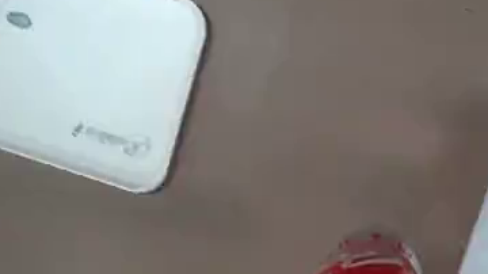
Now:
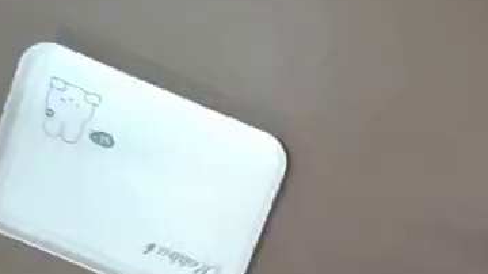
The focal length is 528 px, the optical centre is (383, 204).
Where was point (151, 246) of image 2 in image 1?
[78, 127]
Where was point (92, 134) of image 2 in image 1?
[9, 16]
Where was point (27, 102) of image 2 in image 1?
out of view
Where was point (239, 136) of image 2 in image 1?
[156, 4]
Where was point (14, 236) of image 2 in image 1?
out of view
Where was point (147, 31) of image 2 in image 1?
out of view
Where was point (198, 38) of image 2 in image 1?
out of view
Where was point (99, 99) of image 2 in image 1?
out of view
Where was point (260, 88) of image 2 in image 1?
out of view
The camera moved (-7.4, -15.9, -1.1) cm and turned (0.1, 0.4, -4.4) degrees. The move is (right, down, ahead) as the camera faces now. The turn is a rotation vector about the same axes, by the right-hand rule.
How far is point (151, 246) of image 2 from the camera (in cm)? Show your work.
Same point in image 1: (78, 127)
Lens distortion: small
With the camera's turn undone = (78, 127) rotated by (-0.1, -0.4, 4.4) degrees = (80, 104)
Parallax in y = 104 - 246 = -142 px
Pixels from centre = 104 - 204 = -100 px
Depth = (focal length × move down - pixels from centre × move ahead) / parallax = (528 × (-15.9) - (-100) × (-1.1)) / (-142) = (-8395.2 - 110) / (-142) = -8505.2 / (-142) = 59.9 cm
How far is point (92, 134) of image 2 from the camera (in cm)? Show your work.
Same point in image 1: (9, 16)
Lens distortion: too large to triangulate
Depth by eye ≈ 57.8 cm
